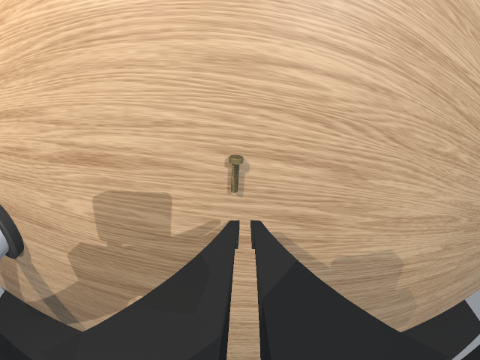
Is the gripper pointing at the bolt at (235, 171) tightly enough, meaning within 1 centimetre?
nope
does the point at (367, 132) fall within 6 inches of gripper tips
yep
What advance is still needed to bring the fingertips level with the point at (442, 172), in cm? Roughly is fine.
3 centimetres
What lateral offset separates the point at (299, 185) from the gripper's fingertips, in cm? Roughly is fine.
4 centimetres to the right
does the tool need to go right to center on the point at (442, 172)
yep
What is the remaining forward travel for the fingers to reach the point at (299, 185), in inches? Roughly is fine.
1 inch
